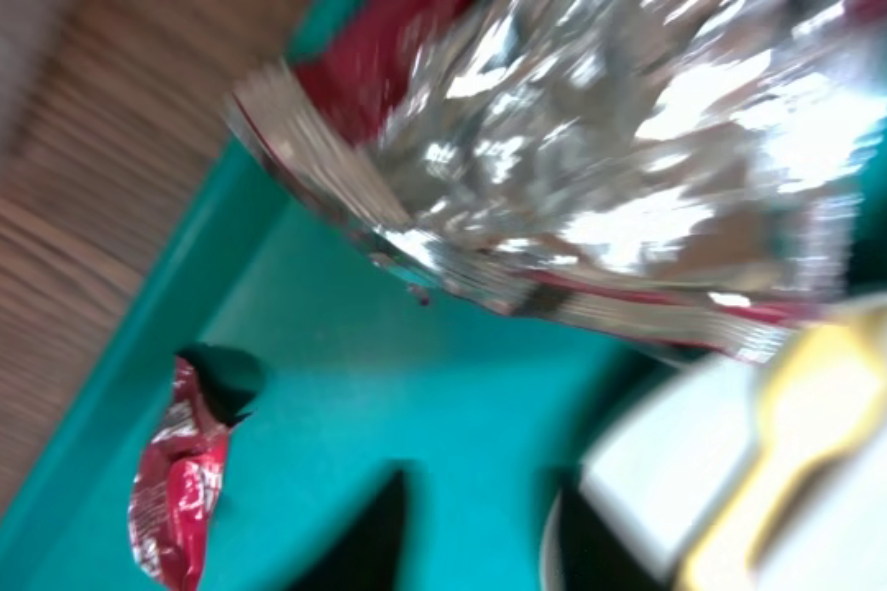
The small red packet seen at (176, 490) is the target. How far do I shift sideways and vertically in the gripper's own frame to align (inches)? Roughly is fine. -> Left by 4 in, then down by 2 in.
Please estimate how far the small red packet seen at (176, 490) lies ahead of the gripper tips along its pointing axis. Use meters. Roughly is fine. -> 0.05 m.
